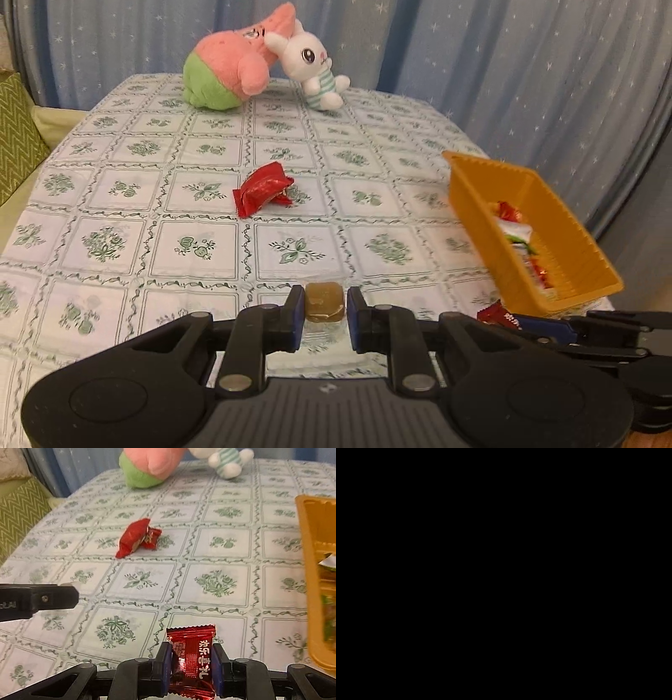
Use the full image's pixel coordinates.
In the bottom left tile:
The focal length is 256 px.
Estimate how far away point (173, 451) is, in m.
0.520
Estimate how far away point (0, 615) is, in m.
0.108
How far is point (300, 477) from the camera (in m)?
0.538
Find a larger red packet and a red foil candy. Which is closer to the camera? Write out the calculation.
Larger red packet: pixel (137, 538), depth ≈ 36.3 cm
Red foil candy: pixel (192, 661), depth ≈ 13.2 cm
Comparison: 13.2 < 36.3
Closer: red foil candy
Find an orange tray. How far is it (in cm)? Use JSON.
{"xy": [311, 570], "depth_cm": 21.7}
